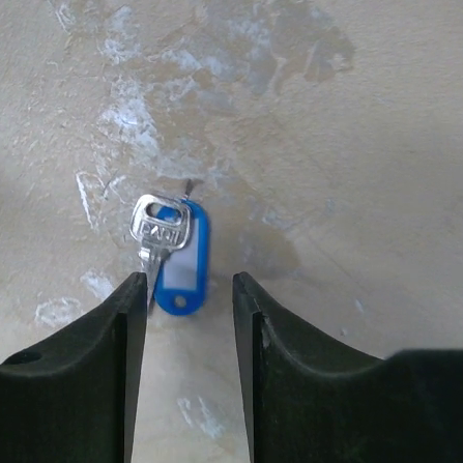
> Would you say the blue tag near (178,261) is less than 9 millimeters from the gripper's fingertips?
no
